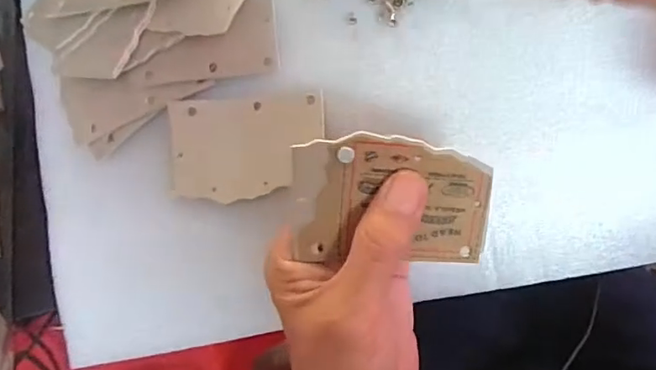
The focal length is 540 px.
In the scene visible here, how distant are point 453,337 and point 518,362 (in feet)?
0.162

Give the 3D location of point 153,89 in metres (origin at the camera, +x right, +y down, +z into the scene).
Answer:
(-0.095, -0.052, 0.311)

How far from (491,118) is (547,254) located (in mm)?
75

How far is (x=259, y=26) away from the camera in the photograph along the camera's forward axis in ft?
0.998

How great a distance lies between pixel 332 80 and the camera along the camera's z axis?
0.951 ft

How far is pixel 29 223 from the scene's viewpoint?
33.9 centimetres

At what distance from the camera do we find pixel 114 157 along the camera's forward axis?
31.9cm

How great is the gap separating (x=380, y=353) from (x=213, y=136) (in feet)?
0.492

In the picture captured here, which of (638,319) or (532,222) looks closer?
(532,222)

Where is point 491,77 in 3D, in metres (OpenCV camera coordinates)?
(0.085, -0.056, 0.272)

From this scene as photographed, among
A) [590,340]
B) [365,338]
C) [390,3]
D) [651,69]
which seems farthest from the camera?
[590,340]

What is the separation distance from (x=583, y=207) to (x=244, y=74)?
19.4cm

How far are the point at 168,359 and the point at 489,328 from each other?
0.436 m

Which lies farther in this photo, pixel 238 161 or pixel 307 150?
pixel 238 161

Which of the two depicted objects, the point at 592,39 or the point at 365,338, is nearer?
the point at 365,338

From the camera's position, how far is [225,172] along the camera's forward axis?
29.8 centimetres

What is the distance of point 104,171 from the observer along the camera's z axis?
31.8 centimetres

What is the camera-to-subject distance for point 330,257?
231 mm

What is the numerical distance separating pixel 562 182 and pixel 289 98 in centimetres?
14.9

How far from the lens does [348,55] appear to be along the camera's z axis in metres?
0.291

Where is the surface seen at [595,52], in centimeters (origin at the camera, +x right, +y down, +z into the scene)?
(13.4, -6.6, 25.7)

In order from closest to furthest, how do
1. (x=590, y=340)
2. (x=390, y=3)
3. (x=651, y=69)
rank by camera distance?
(x=651, y=69) → (x=390, y=3) → (x=590, y=340)

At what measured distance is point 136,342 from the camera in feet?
1.007
